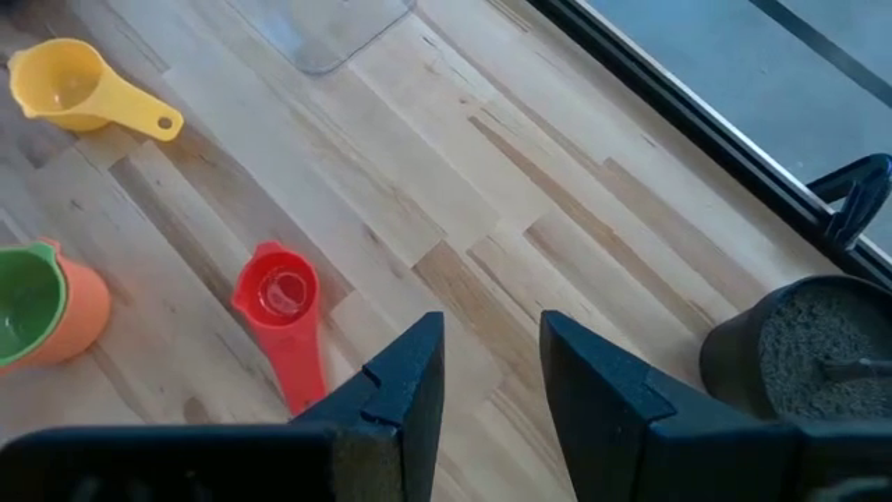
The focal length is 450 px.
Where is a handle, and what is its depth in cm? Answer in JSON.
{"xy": [121, 103], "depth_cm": 37.0}
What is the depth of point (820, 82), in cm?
146.9
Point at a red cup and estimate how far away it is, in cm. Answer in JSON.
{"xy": [276, 287], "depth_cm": 36.5}
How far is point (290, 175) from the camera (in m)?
0.401
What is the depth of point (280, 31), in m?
0.438
